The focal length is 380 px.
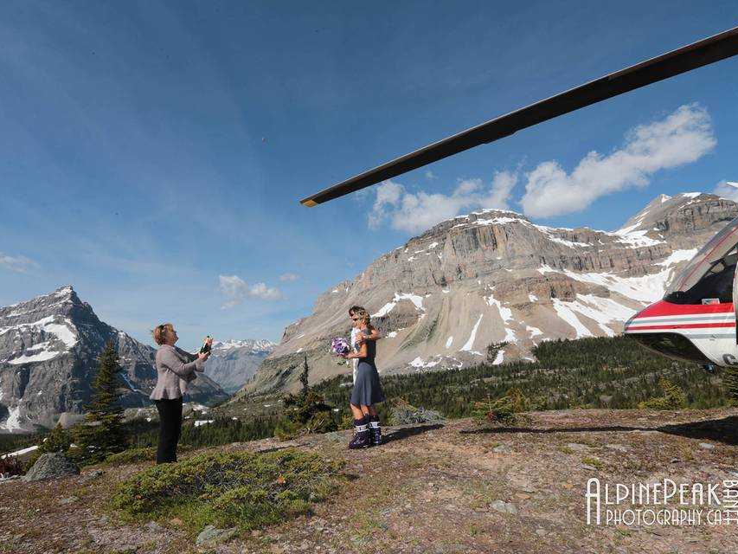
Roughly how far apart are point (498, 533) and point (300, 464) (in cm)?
288

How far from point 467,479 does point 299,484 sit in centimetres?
249

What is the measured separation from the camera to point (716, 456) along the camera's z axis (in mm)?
6280

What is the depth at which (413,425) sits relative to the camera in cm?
1113

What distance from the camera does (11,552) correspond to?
153 inches

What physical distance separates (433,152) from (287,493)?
14.5 ft

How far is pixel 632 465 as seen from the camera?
6.03m

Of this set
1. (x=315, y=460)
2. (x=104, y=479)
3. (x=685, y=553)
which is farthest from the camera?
(x=104, y=479)

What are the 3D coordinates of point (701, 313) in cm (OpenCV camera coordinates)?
(515, 57, 605)

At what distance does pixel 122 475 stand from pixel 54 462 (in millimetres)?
1980

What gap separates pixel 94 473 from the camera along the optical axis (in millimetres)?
7492

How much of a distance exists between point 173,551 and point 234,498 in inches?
32.0

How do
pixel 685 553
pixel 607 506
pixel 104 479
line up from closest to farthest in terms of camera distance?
pixel 685 553 < pixel 607 506 < pixel 104 479

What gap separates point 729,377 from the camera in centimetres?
2273

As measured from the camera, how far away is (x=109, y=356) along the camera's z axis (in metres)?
35.9

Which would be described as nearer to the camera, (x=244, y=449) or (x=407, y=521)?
(x=407, y=521)

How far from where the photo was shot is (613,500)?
501cm

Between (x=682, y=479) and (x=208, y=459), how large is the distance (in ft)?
22.4

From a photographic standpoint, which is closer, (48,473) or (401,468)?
(401,468)

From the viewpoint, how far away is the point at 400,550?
374 cm

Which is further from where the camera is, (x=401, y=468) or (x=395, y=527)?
(x=401, y=468)

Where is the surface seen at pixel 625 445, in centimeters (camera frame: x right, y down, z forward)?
(465, 306, 705)

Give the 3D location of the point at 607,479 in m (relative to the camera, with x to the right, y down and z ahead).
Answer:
(3.44, 2.92, 5.59)
